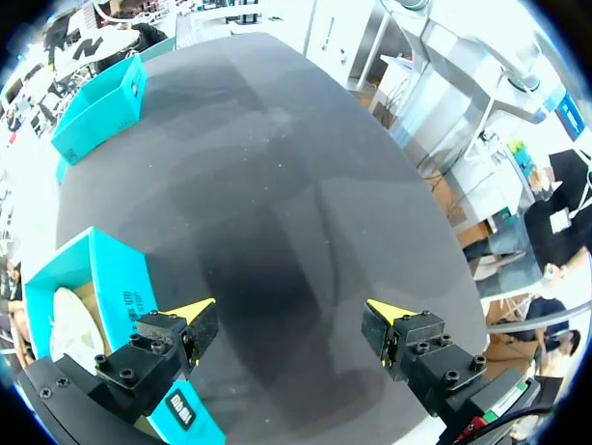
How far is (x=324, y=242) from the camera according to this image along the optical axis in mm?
347

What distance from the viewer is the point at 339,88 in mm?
555

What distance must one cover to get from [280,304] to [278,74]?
66.3cm

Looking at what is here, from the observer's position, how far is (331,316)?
0.30m

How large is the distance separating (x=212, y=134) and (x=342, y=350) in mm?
505

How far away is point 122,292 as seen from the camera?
183mm

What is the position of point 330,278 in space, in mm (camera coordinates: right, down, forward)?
(57, 92, 325)

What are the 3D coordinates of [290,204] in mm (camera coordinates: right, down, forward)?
(-9, -33, 366)

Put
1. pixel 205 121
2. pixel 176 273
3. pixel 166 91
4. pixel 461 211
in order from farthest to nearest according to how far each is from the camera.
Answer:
1. pixel 461 211
2. pixel 166 91
3. pixel 205 121
4. pixel 176 273

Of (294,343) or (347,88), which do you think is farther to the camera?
(347,88)

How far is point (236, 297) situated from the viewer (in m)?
0.29

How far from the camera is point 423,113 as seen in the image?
1.880 ft

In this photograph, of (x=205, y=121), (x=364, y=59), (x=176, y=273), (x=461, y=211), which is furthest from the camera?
(x=364, y=59)

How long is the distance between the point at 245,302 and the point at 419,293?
1.077 ft

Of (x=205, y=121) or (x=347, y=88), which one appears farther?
(x=347, y=88)

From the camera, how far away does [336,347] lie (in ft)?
0.93

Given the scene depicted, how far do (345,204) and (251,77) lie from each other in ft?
1.67

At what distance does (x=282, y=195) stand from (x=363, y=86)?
2.25 meters

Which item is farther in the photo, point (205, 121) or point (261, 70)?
point (261, 70)

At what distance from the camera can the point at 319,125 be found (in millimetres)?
459

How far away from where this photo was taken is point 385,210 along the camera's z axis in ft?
1.28

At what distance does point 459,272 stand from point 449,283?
5.1 centimetres

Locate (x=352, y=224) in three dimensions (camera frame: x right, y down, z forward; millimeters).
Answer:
(104, 3, 368)
